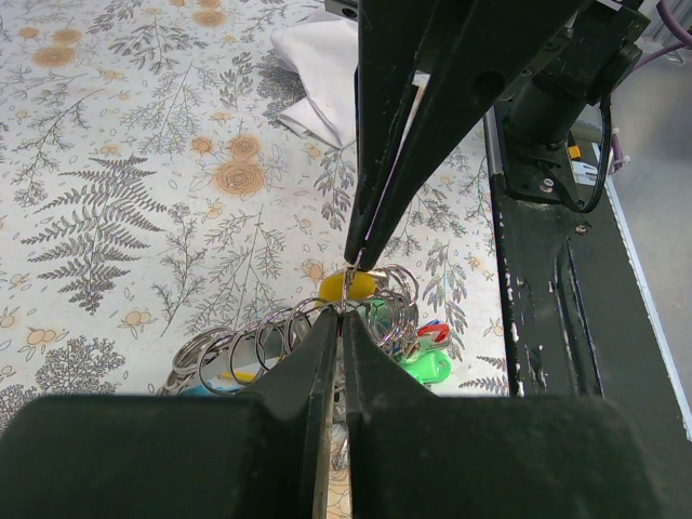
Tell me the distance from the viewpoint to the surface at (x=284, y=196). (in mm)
370 mm.
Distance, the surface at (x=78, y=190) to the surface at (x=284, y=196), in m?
0.170 m.
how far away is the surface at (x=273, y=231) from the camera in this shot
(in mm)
346 mm.
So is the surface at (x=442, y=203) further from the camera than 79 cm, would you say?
Nope.
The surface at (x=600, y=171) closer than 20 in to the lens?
Yep.
